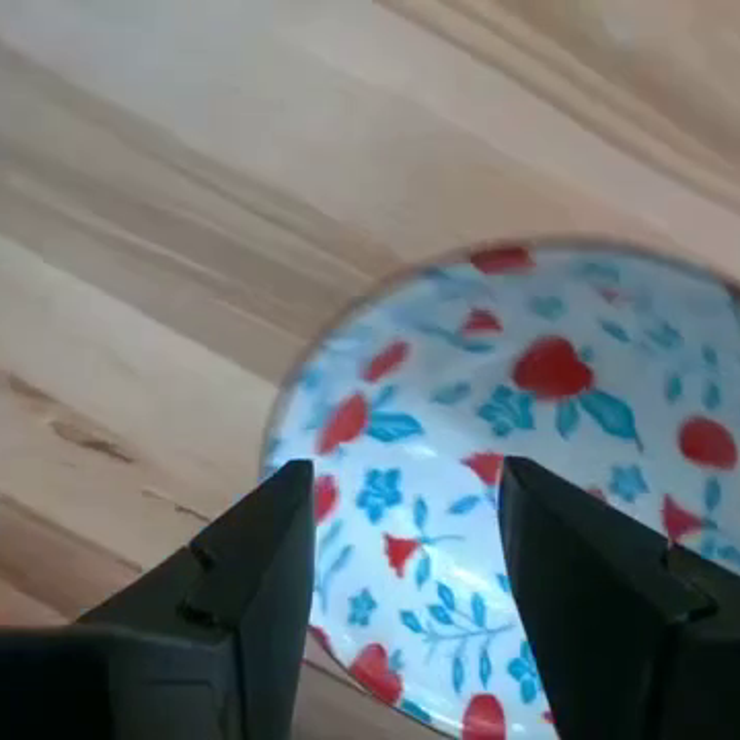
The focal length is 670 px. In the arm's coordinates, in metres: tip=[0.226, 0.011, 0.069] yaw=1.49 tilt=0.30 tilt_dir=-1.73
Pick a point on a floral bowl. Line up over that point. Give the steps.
Floral bowl: at (570, 352)
Where the gripper would land: (475, 356)
Gap right in the picture ~ 0.023 m
Gap up in the picture ~ 0.002 m
Picture right, in the arm's axes = (cos(yaw), sin(yaw)) = (cos(1.49), sin(1.49)) = (0.081, 0.997)
Picture up, in the arm's axes = (-sin(yaw), cos(yaw)) = (-0.997, 0.081)
Move = gap right * picture right + gap up * picture up = 0.023 * (0.081, 0.997) + 0.002 * (-0.997, 0.081) = (0.000, 0.023) m
Target = tip + move = (0.226, 0.011) + (0.000, 0.023) = (0.226, 0.034) m
Distance to move = sqrt(0.000**2 + 0.023**2) = 0.023 m
Already lined up (within 0.02 m)? 0.023 >= 0.02, so no
